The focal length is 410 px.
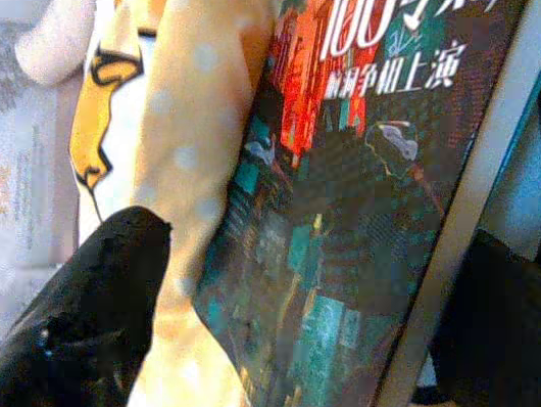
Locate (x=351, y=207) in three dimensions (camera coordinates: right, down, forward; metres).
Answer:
(0.019, 0.001, 0.098)

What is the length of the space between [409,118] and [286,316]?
0.068 meters

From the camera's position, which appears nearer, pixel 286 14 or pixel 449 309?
pixel 449 309

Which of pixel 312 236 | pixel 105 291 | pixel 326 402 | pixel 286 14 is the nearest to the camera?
pixel 105 291

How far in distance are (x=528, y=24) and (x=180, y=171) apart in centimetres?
14.3

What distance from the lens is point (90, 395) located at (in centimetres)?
6.1

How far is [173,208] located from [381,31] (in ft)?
0.386

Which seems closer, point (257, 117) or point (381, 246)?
point (381, 246)

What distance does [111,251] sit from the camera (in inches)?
2.98

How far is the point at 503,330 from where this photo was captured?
70mm

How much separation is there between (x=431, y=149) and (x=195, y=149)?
124 mm

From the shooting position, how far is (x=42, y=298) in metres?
0.064

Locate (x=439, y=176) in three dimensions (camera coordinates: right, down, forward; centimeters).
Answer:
(2.9, -0.5, 7.4)

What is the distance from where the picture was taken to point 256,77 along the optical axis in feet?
0.619

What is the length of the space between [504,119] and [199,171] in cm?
13.6

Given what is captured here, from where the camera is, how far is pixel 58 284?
0.067 meters

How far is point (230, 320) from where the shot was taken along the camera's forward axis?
0.169 meters

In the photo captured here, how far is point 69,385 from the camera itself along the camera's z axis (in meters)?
0.059

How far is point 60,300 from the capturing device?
63 millimetres

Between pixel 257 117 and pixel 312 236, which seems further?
pixel 257 117

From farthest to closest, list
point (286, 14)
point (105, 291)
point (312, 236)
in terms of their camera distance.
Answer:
1. point (286, 14)
2. point (312, 236)
3. point (105, 291)

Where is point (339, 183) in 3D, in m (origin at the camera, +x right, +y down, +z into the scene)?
(0.017, -0.005, 0.105)

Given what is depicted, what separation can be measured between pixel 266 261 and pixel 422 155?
0.265 ft
